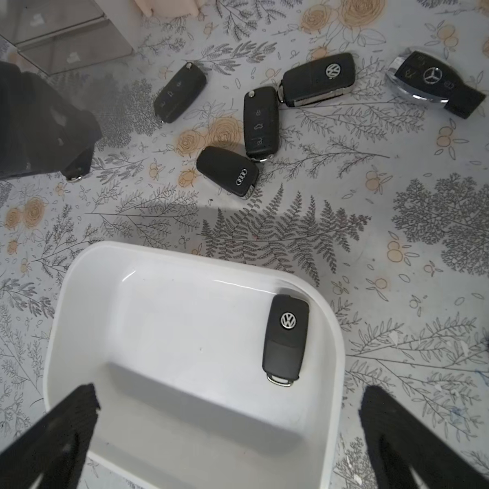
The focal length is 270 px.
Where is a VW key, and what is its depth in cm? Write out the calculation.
Position in the image: (285, 335)
Edge pixels: (265, 337), (305, 343)
Apparent span = sqrt((305 - 265)**2 + (343 - 337)**2) = 40 px
Real span ~ 3.3 cm
Depth = focal length * real span / apparent span = 270 * 3.3 / 40 = 22.3 cm
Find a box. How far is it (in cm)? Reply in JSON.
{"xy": [78, 296], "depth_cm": 26.5}
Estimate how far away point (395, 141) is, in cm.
23.8
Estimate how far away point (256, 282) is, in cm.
25.2
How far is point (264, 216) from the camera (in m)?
0.268
